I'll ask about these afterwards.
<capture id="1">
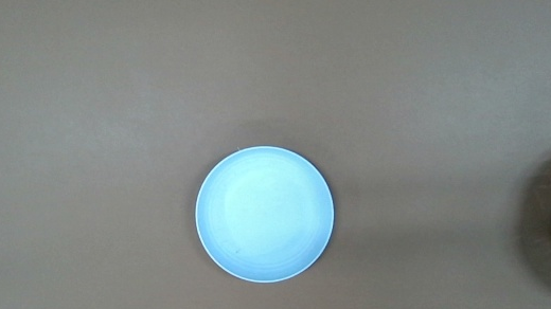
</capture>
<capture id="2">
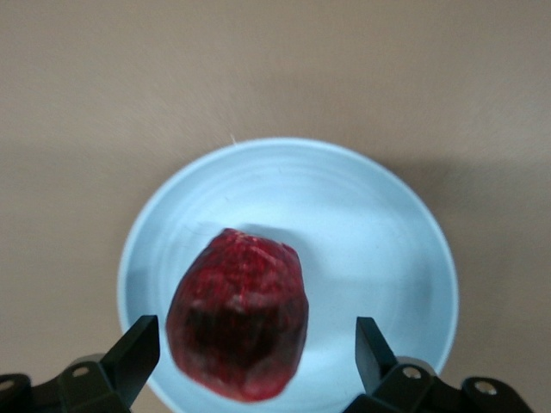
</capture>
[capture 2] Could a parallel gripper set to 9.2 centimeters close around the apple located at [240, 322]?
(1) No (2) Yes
2
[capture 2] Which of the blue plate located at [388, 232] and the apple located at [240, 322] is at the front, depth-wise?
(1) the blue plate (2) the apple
2
